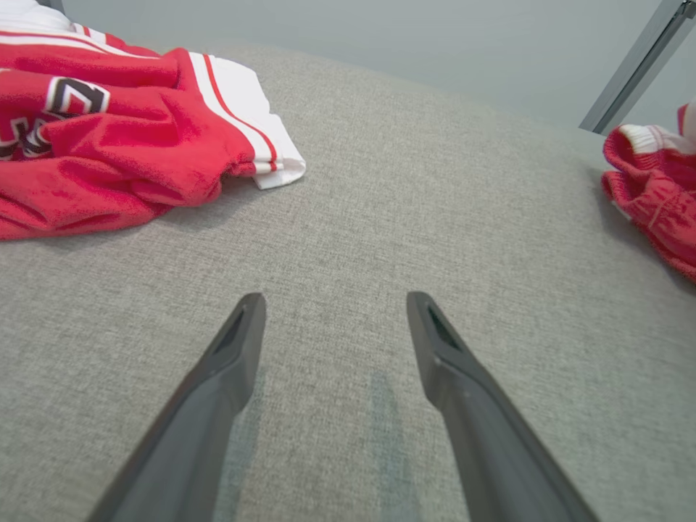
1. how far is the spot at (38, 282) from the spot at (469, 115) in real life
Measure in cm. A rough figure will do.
32 cm
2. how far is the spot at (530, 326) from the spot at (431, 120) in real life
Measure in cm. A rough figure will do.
19 cm
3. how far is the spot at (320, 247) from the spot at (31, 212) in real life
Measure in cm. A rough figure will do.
12 cm
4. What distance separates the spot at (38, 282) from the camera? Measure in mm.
136 mm
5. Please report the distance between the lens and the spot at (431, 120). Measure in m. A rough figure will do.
0.29 m
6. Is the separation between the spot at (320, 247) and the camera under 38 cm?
yes
